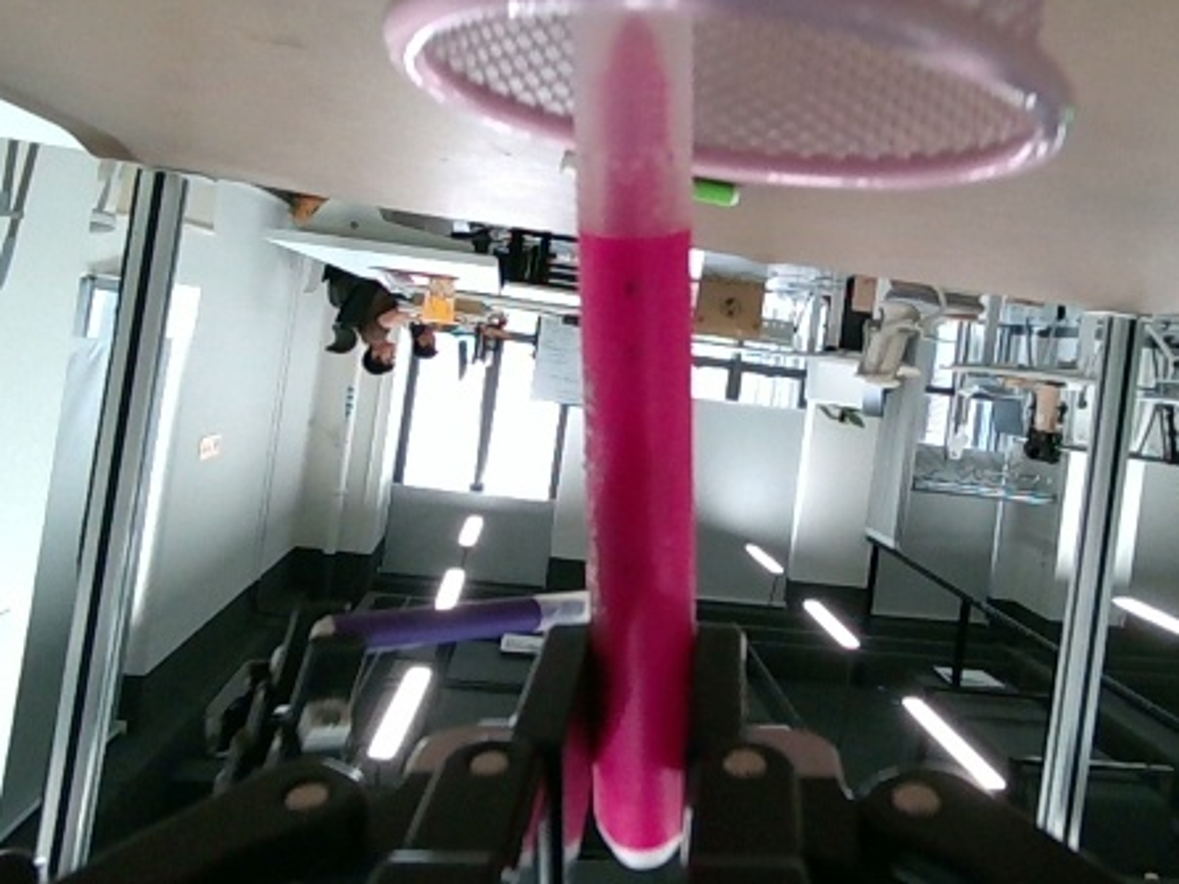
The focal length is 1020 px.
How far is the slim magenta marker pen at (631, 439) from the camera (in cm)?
14.0
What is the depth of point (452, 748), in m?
0.123
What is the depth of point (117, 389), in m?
1.074
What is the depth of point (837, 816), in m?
0.115
